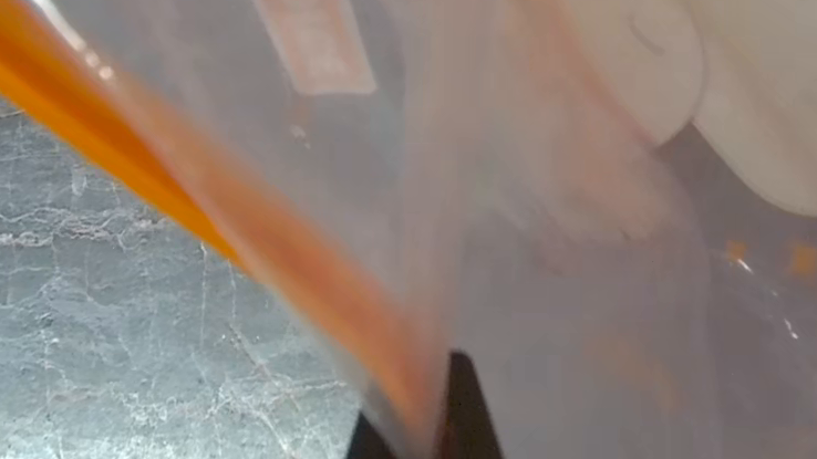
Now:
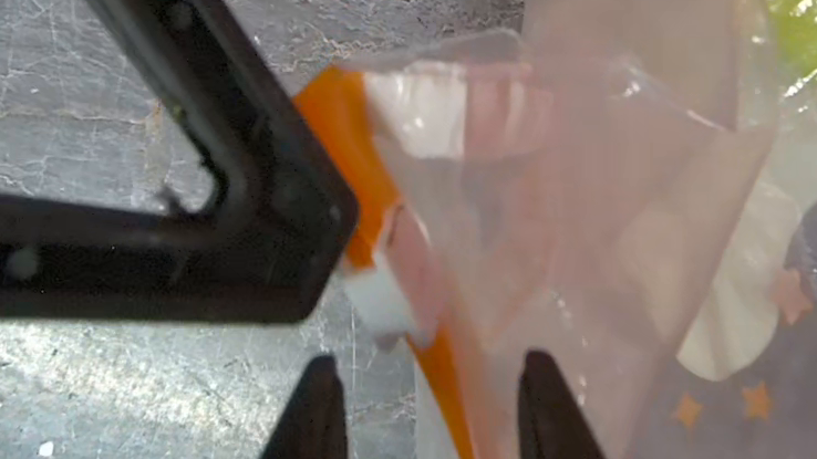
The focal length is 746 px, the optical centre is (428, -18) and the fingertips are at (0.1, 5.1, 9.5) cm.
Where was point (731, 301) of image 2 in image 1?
[813, 125]
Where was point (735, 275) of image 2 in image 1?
[808, 96]
